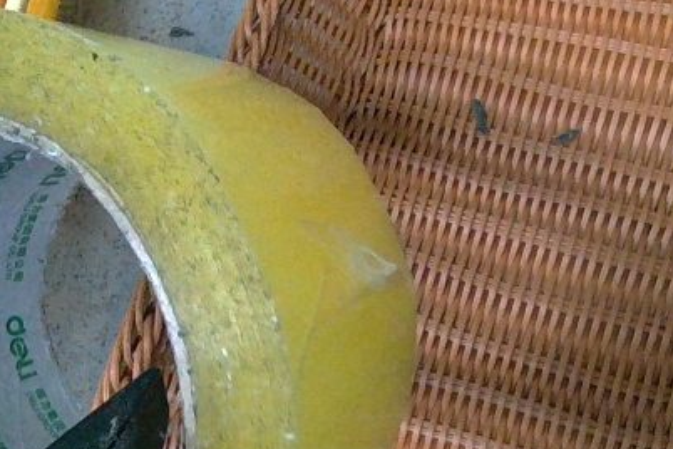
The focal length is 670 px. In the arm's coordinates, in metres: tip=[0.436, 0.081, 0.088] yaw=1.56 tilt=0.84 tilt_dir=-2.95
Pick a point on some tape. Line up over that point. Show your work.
Tape: pixel (256, 262)
Going straight down, the gripper lands at: (483, 419)
Error right in the image ~ -0.017 m
Error up in the image ~ 0.013 m
Image right, in the arm's axes = (cos(yaw), sin(yaw)) = (cos(1.56), sin(1.56)) = (0.011, 1.000)
Image up, in the arm's axes = (-sin(yaw), cos(yaw)) = (-1.000, 0.011)
Move = error right * image right + error up * image up = -0.017 * (0.011, 1.000) + 0.013 * (-1.000, 0.011) = (-0.013, -0.017) m
Goal = tip + move = (0.436, 0.081) + (-0.013, -0.017) = (0.423, 0.064) m
Length of the move = sqrt((-0.013)**2 + (-0.017)**2) = 0.021 m
Lined up before the move (within 0.02 m)? 0.021 >= 0.02, so no
